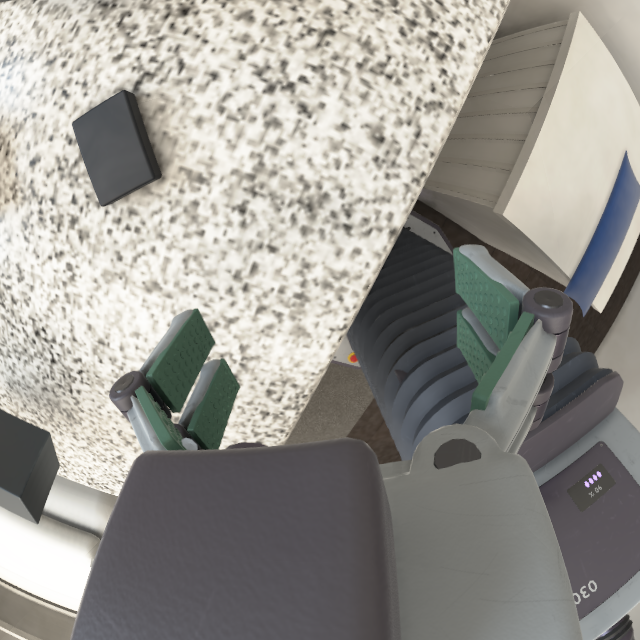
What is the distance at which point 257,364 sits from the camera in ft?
0.761

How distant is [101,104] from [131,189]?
57 mm

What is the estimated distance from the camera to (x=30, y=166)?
0.407 ft

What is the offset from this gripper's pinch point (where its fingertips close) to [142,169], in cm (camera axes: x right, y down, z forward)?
(-10.4, -8.6, 0.1)

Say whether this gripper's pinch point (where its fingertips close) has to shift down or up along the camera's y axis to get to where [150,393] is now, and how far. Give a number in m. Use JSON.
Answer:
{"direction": "down", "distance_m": 0.023}

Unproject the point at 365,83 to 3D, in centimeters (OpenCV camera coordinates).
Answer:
(2.8, -14.3, 14.7)

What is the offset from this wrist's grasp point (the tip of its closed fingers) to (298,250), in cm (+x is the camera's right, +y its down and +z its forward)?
(-1.9, -4.8, 5.8)

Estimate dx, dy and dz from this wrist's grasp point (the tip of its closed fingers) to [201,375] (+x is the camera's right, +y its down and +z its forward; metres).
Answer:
(-0.063, 0.024, 0.004)

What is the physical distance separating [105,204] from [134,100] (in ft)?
0.211

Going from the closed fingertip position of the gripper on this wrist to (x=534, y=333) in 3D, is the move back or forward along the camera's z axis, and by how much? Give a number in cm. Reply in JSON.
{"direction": "back", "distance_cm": 7.3}

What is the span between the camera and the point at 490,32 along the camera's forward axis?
0.129m

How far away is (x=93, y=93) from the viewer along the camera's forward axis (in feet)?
0.380

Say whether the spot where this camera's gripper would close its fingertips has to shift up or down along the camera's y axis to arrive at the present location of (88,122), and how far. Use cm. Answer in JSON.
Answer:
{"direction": "up", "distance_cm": 11.5}

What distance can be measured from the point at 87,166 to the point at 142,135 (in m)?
0.038

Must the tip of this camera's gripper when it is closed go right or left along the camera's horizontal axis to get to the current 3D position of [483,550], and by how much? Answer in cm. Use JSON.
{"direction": "right", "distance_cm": 1.6}

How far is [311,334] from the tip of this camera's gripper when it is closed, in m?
0.092

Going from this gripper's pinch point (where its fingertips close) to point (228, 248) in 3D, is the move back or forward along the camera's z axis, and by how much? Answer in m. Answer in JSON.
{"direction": "forward", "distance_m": 0.049}

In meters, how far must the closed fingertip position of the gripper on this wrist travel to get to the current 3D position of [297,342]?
0.096

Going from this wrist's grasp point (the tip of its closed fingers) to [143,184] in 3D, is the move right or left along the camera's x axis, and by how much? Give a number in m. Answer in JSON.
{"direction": "left", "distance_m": 0.105}

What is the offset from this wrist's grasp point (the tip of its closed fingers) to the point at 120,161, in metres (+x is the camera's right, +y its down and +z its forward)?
(-0.117, -0.092, -0.005)
